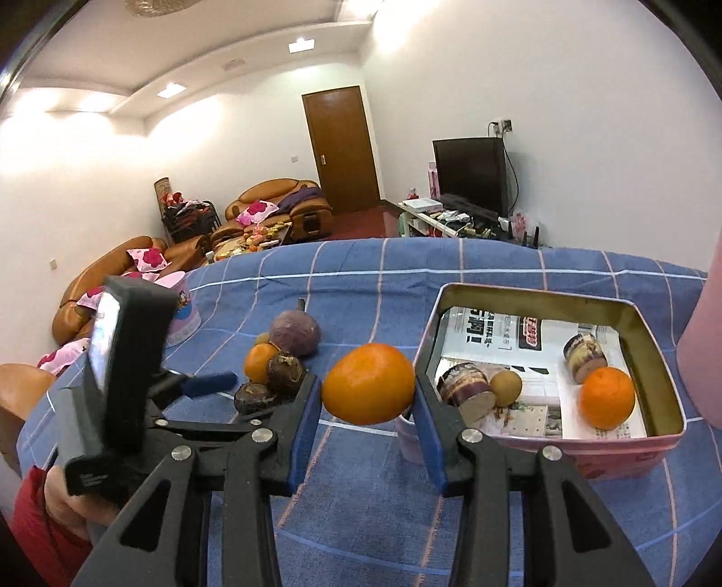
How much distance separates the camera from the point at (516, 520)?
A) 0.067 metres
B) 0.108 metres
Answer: B
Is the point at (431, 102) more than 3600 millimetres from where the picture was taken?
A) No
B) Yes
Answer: A
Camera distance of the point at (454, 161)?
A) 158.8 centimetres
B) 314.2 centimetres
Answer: A
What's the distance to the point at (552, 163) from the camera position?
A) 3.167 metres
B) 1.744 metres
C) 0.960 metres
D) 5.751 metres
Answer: C
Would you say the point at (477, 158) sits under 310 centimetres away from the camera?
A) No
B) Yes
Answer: B
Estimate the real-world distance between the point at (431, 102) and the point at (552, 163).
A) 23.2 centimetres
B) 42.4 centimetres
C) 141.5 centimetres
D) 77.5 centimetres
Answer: C
